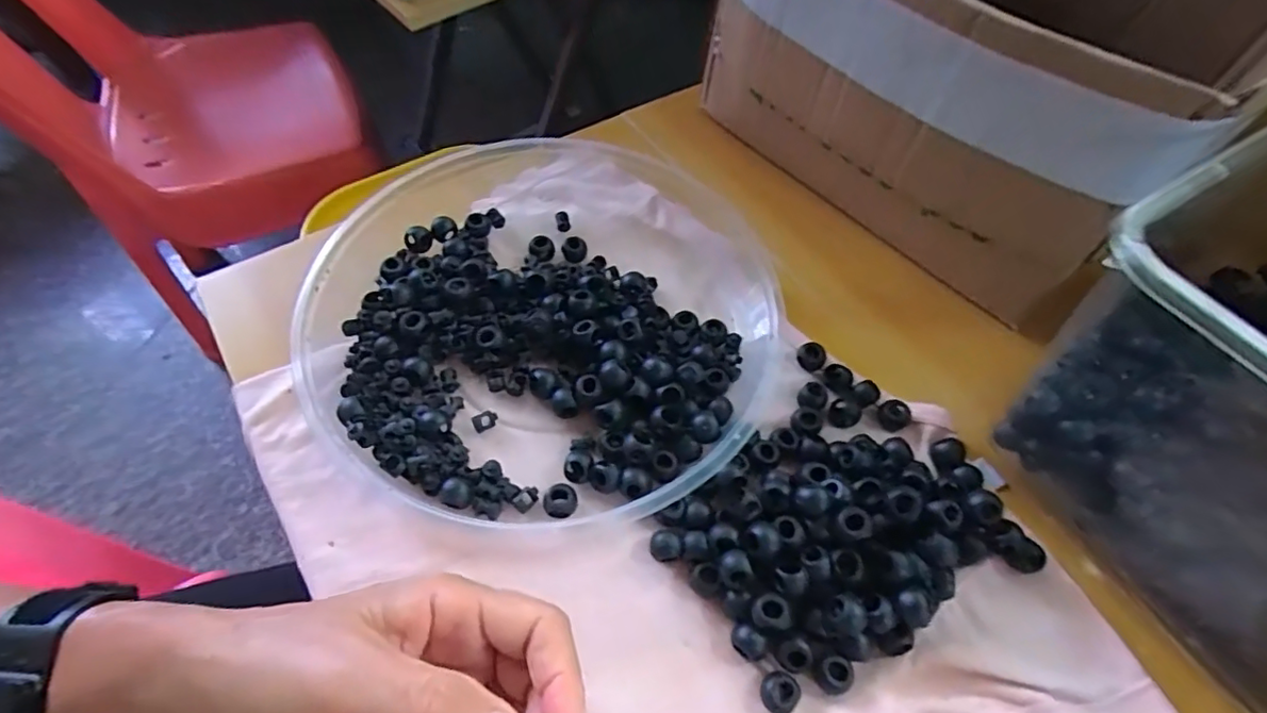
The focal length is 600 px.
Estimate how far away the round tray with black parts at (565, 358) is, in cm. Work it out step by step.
Edge pixels: (289, 336), (781, 336)
Physical size ≈ 26.4 cm
Size in pixels = 781 - 289 = 492 px
Depth = focal length * physical size / size in pixels = 600 * 26.4 / 492 = 32.2 cm
